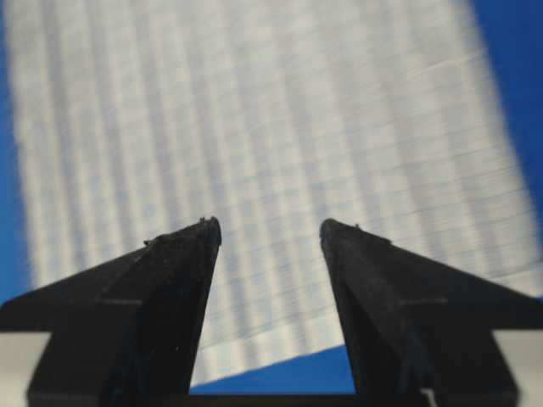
Going straight from the surface at <329, 122> to the surface at <282, 96> covers three centimetres.
Measured from the camera, the surface at <401, 33> is thirty-one centimetres away.
Measured from the camera, the surface at <73, 21> is thirty-three centimetres away.
The depth of the surface at <329, 122> is thirty centimetres.
Along the camera's viewing axis, the surface at <240, 380> is twenty-eight centimetres out.
The depth of the surface at <282, 96> is thirty-one centimetres.
Measured in 3D, the distance from the surface at <115, 209> to the surface at <240, 380> is eleven centimetres.
The z-distance from the camera to the surface at <115, 209> is thirty centimetres.
